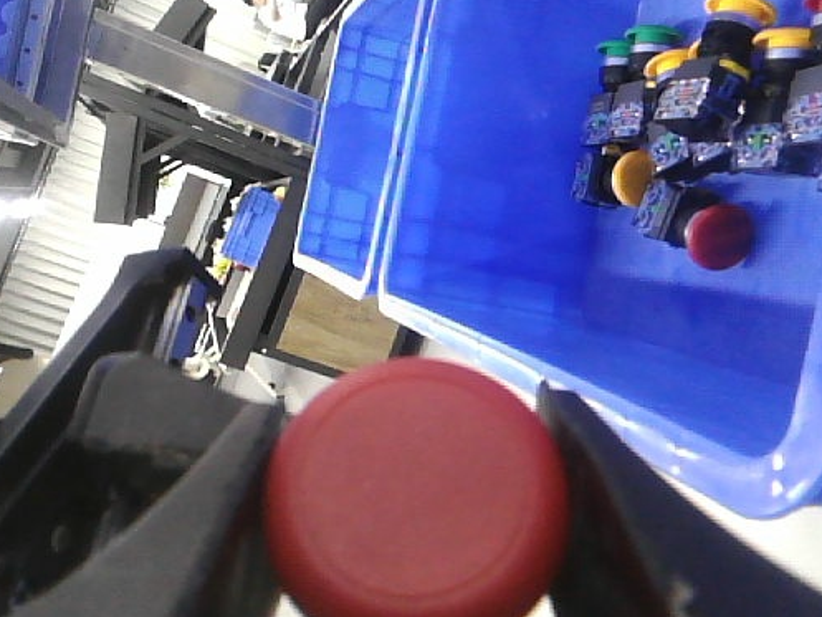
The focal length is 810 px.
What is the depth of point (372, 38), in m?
1.043
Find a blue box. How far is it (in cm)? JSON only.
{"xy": [386, 28], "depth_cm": 100.5}
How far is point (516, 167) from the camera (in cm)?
60.8
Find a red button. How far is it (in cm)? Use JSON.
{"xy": [419, 488], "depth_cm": 9.8}
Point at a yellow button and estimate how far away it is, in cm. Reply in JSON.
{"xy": [630, 177], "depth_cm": 54.1}
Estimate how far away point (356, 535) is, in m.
0.094
